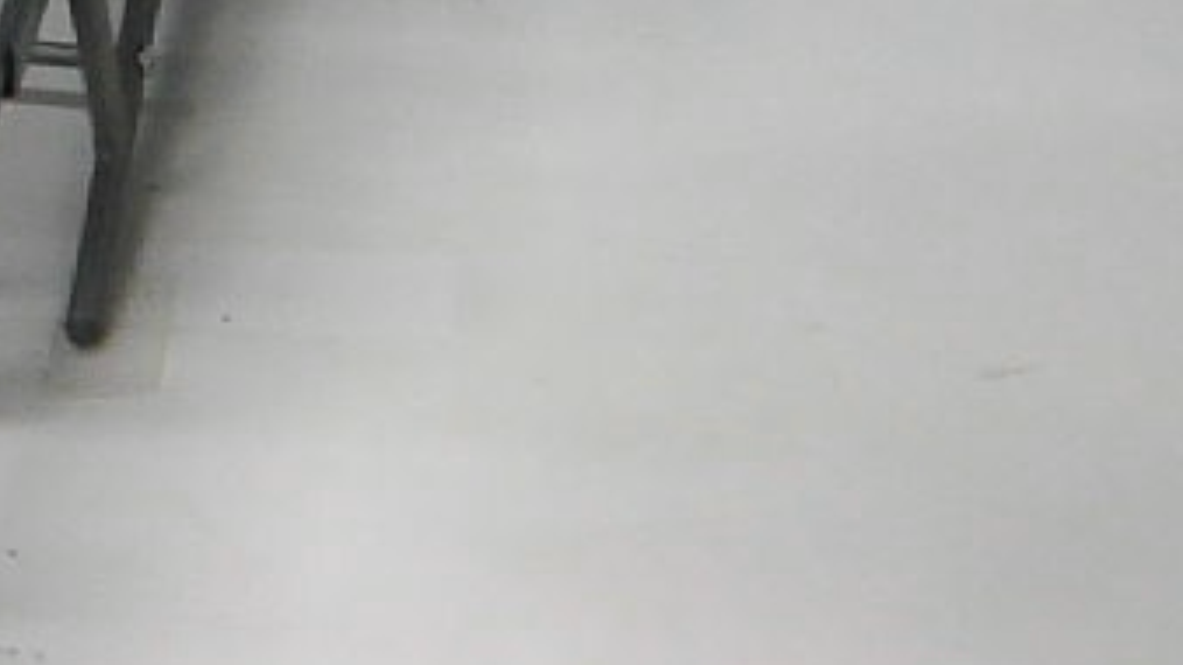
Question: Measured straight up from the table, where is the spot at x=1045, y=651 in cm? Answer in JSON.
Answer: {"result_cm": 0.0}

